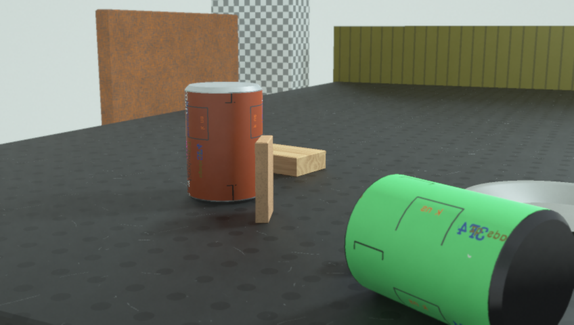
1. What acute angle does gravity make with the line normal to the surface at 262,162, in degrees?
90 degrees
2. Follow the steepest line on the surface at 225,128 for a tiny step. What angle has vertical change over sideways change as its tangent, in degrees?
90 degrees
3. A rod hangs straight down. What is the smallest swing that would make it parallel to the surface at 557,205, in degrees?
88 degrees
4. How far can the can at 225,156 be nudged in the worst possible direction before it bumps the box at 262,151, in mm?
30 millimeters
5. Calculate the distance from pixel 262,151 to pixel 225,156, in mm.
70 millimeters
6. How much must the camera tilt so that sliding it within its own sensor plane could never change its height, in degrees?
79 degrees
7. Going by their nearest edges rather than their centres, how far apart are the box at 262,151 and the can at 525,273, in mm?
156 millimeters
